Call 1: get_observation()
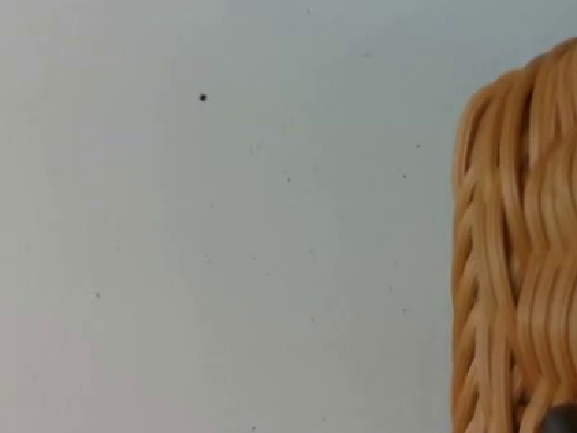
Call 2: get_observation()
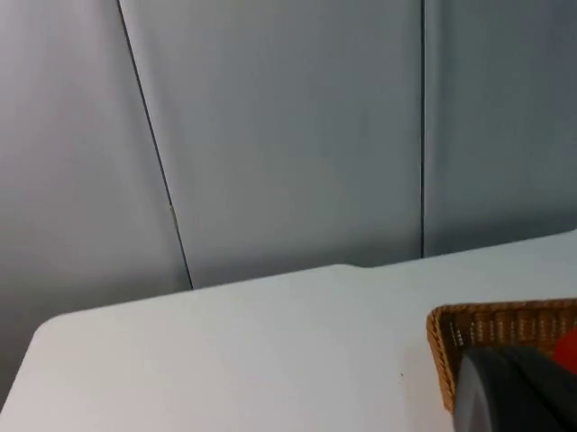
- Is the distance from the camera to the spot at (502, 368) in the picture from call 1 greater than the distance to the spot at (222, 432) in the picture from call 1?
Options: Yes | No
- No
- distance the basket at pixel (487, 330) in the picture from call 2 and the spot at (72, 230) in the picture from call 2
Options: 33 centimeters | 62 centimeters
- 62 centimeters
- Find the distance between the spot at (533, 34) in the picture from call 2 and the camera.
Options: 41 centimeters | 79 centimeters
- 79 centimeters
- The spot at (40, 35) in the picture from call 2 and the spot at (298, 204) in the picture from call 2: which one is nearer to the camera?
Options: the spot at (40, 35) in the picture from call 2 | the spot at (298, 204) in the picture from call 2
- the spot at (40, 35) in the picture from call 2
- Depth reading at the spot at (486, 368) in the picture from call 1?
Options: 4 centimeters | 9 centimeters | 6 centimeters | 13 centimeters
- 13 centimeters
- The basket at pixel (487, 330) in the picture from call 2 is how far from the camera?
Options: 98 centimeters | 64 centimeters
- 64 centimeters
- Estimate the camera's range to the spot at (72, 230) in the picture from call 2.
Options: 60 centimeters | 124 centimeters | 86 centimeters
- 86 centimeters
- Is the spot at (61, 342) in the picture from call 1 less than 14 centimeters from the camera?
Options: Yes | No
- No
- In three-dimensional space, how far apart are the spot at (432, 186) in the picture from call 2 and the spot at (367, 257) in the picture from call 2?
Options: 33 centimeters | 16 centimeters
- 16 centimeters
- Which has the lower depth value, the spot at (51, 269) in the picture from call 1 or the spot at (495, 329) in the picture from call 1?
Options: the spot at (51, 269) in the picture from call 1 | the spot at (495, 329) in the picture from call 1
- the spot at (495, 329) in the picture from call 1
